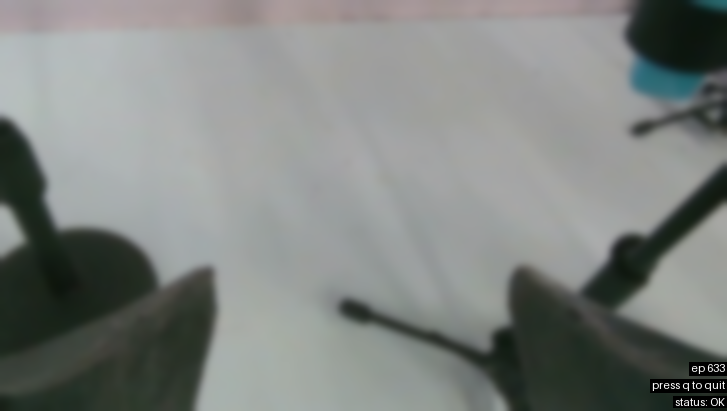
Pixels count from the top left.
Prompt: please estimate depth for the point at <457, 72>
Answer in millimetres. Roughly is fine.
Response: 630

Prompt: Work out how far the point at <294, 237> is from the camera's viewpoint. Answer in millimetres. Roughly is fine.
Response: 421

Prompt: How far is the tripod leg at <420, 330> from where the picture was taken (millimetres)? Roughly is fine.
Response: 373

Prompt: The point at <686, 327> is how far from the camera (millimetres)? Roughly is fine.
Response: 424

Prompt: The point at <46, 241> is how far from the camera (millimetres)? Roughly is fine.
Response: 299

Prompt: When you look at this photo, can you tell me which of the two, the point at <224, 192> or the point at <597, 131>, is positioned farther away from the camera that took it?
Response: point at <597, 131>

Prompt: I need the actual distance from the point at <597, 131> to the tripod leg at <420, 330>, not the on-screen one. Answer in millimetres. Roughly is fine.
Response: 359

